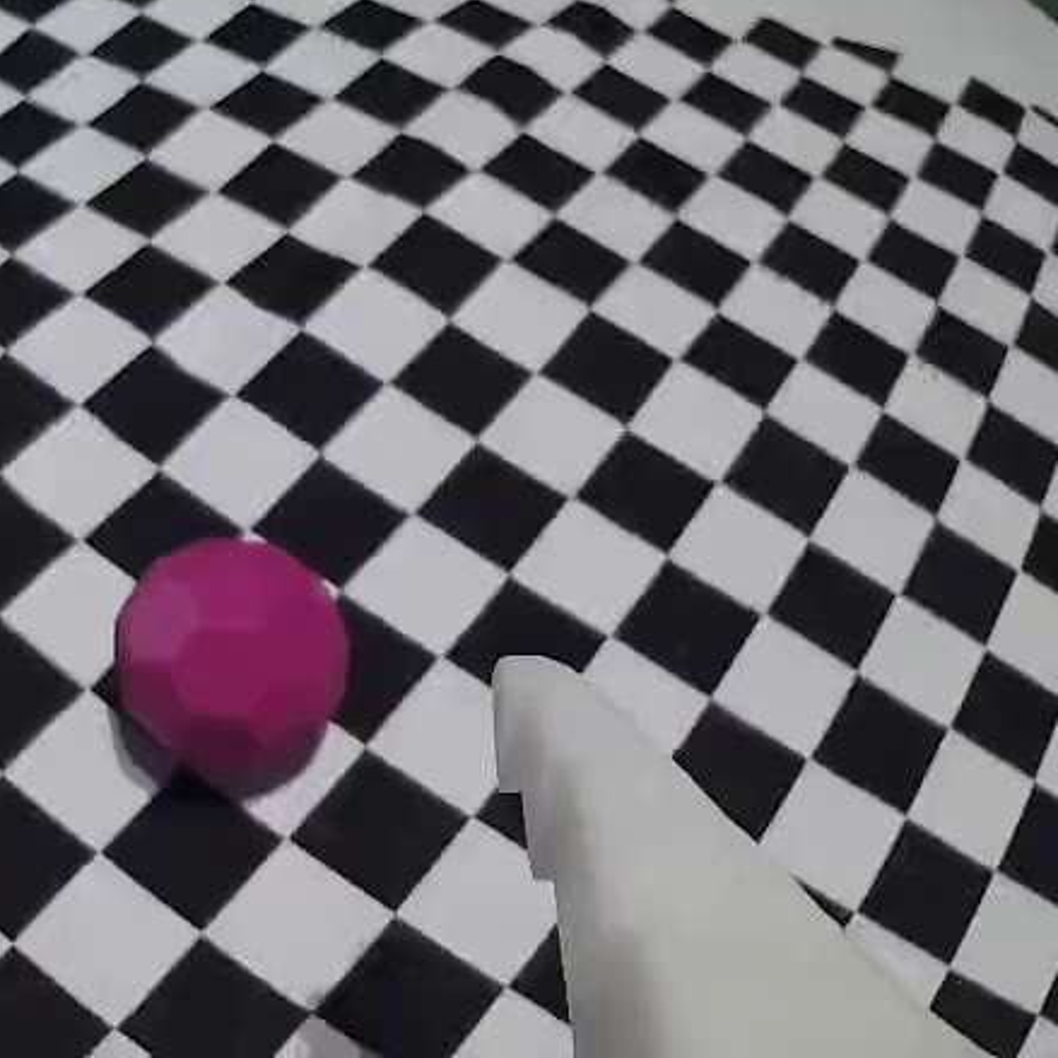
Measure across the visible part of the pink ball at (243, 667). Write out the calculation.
Real span ≈ 3.3 cm
Opposite edges: (124, 608), (335, 713)
Span in pixels = √((335 − 124)² + (713 − 608)²) = 236 px
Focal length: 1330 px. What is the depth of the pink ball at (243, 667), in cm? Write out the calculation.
Distance = focal length × real span ÷ span in pixels = 1330 × 3.3 ÷ 236 = 18.6 cm
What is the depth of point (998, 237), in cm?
28.6
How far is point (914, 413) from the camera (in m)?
0.248
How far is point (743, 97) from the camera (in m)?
0.308
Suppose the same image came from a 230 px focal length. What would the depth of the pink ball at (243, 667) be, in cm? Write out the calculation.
Distance = focal length × real span ÷ span in pixels = 230 × 3.3 ÷ 236 = 3.2 cm
